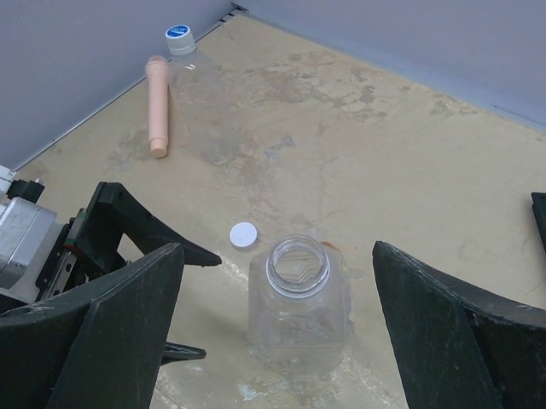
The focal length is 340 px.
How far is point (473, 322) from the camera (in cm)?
7.3
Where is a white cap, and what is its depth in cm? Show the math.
Pixel: (181, 42)
Edge pixels: (175, 26), (184, 54)
Size in the image = sqrt((184 - 175)^2 + (54 - 26)^2) = 29 px
Physical size ≈ 3.2 cm
Distance from the camera = focal length * physical size / size in the image = 340 * 3.2 / 29 = 37.5 cm
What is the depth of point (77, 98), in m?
0.659
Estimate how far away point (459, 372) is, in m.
0.078
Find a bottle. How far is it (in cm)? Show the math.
Pixel: (200, 101)
Edge pixels: (174, 102), (221, 89)
Size in the image = sqrt((221 - 174)^2 + (102 - 89)^2) = 49 px
Physical size ≈ 6.6 cm
Distance from the camera = focal length * physical size / size in the image = 340 * 6.6 / 49 = 45.8 cm
